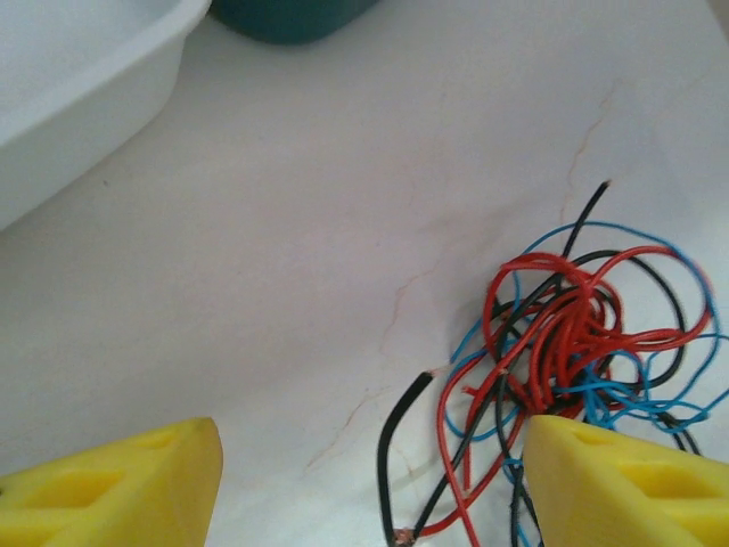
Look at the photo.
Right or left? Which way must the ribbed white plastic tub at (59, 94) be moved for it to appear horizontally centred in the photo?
right
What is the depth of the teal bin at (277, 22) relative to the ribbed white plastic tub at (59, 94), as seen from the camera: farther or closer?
farther
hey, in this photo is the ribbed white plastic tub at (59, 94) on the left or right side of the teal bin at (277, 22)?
left
